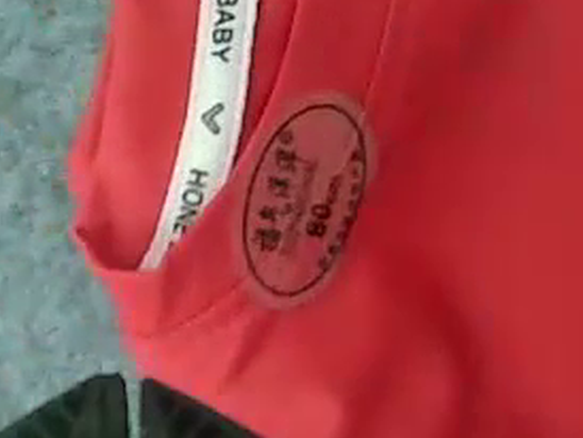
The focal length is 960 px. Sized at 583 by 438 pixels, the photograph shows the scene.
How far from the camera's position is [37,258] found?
0.638 feet

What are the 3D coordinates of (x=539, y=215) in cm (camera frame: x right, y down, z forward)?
(4.7, -0.1, 19.1)

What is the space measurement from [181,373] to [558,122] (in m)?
0.09

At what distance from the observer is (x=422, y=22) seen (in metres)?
0.18

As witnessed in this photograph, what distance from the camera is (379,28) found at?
17.9 cm

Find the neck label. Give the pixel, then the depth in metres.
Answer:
[220, 83], 0.171 metres

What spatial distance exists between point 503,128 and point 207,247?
62 millimetres

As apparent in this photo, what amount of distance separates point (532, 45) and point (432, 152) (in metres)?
0.03

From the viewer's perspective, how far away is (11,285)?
195 mm

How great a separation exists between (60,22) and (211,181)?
0.05 m

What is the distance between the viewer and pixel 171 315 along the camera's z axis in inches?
6.93

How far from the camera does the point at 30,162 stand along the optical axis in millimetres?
193

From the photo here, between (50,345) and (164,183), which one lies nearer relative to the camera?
(164,183)

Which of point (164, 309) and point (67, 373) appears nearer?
point (164, 309)

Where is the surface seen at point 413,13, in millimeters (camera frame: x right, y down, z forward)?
(22, -37, 180)

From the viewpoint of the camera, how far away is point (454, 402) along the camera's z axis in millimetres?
186

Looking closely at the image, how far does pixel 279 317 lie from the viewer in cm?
18.1
